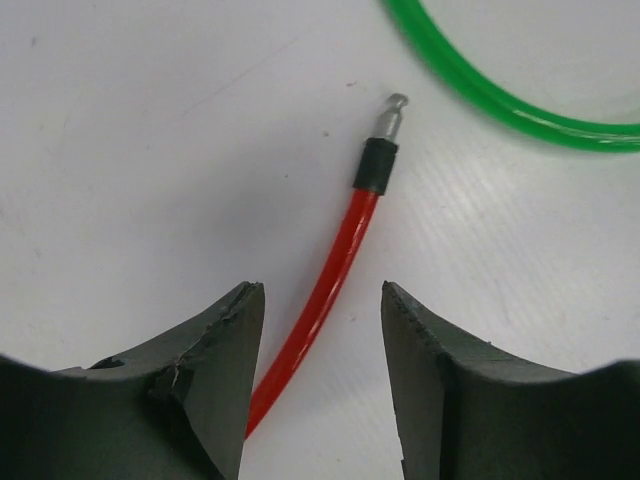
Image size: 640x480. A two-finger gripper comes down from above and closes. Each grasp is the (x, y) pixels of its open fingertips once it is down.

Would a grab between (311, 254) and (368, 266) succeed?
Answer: Yes

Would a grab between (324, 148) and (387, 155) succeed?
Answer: No

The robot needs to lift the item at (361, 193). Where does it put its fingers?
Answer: [[294, 280], [354, 307]]

